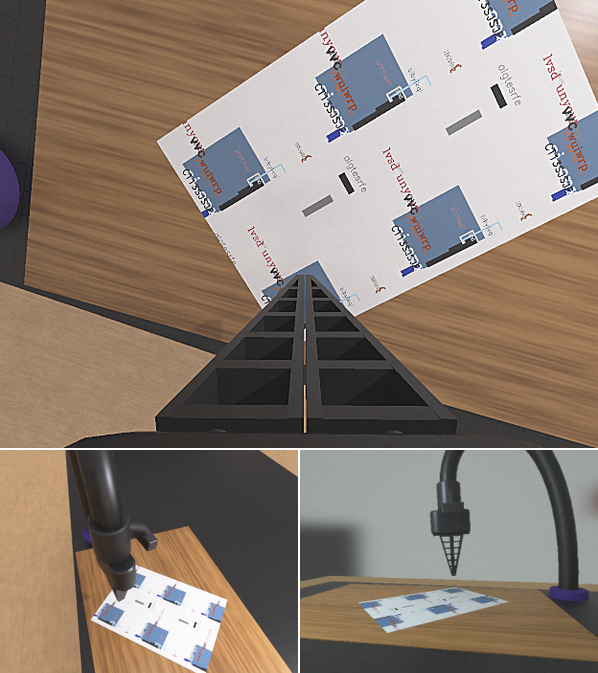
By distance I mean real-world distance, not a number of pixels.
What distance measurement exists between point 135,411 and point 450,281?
1462mm

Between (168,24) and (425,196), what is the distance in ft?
0.78

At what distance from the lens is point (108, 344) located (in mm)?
1094

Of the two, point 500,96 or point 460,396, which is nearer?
point 500,96

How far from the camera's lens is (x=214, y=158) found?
0.695 ft

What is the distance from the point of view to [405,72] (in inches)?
7.53

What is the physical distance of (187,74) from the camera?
0.667 ft

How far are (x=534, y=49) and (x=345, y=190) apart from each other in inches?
6.42

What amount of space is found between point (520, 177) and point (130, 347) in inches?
53.55

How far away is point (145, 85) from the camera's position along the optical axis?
8.16 inches

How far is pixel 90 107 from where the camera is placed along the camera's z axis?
0.699 feet

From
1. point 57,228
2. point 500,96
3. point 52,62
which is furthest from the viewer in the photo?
point 57,228

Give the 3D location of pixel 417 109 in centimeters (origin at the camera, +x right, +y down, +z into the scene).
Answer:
(8.9, -8.6, 19.5)

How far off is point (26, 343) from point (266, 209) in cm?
154.7

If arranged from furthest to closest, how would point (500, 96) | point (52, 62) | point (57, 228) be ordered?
point (57, 228) → point (52, 62) → point (500, 96)

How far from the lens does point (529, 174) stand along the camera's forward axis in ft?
0.64

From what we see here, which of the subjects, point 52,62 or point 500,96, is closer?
point 500,96

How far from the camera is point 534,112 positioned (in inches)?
7.44

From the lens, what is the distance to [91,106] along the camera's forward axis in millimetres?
213

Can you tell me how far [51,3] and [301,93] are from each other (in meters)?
0.20

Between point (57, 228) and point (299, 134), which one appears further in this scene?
point (57, 228)

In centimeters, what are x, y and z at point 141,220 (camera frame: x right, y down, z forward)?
(-13.5, -0.3, 22.5)

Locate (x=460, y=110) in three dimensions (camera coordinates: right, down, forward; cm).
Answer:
(12.0, -8.4, 19.2)
